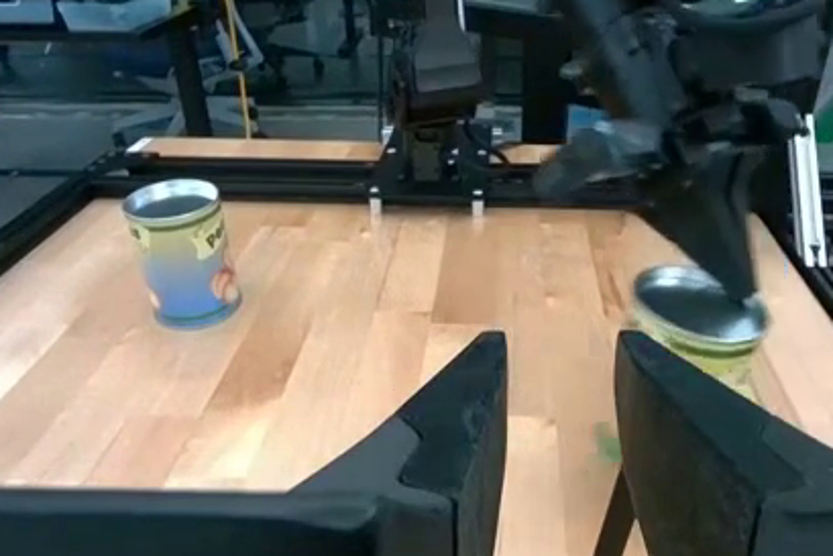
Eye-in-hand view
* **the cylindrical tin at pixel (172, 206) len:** 11.7 centimeters
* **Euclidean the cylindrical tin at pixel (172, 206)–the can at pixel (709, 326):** 39.1 centimeters
